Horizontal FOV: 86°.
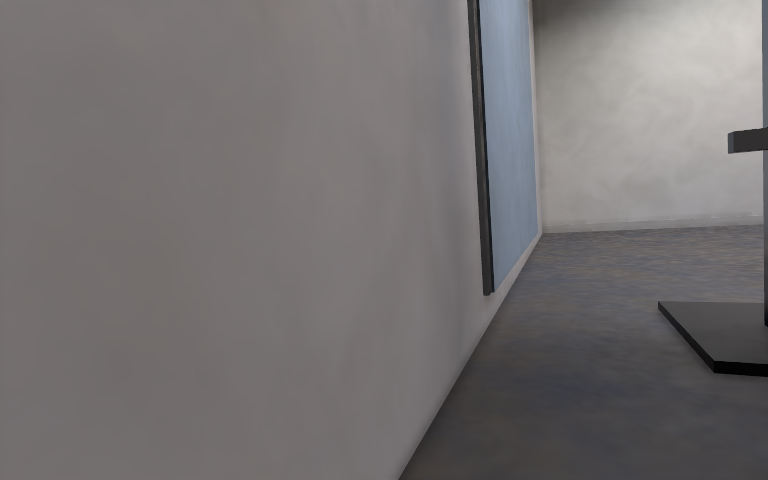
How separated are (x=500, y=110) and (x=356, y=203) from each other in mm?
1358

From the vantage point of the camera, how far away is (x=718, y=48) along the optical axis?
4437 mm

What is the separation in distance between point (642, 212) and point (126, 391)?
220.65 inches

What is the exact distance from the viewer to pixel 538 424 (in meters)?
0.776

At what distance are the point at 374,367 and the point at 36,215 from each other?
0.445 metres

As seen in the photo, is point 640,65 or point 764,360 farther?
point 640,65

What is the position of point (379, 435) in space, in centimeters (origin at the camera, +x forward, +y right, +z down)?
(58.7, -0.6, 27.7)

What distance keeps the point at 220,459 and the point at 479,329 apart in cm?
105.4

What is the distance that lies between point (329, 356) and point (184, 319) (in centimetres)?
20.9

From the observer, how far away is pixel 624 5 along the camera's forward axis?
15.533 feet

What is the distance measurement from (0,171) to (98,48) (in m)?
0.094

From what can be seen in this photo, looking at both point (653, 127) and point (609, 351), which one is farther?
point (653, 127)

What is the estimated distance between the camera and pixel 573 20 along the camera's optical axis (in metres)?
4.949

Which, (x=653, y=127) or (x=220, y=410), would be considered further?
(x=653, y=127)

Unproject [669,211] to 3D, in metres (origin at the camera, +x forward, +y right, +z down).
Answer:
(4.742, 3.270, -0.326)

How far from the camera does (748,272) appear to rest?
2009mm

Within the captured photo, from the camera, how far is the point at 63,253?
0.225 metres

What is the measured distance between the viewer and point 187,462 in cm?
29.3

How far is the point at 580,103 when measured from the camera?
499.9 centimetres

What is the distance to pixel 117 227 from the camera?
25.3 cm

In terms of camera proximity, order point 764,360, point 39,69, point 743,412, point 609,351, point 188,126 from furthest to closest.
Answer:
point 609,351
point 764,360
point 743,412
point 188,126
point 39,69

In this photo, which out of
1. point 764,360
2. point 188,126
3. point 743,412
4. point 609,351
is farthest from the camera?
point 609,351

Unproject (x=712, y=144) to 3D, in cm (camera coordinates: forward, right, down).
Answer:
(453.1, 359.6, -104.5)
